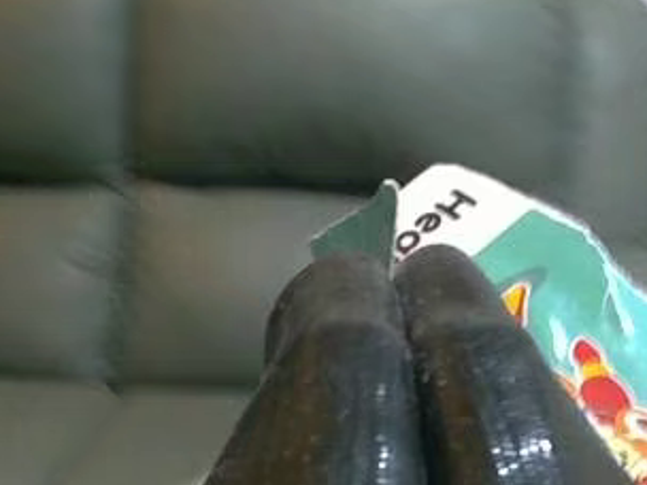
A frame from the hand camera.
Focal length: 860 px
Q: The green wrapper near [618, 405]: more than 8.6 cm from the lens or not?
A: Yep
Q: The spot at pixel [456, 222]: more than 30 cm from the lens or not?
A: Nope
Q: The spot at pixel [384, 443]: more than 10 cm from the lens or not?
A: Nope
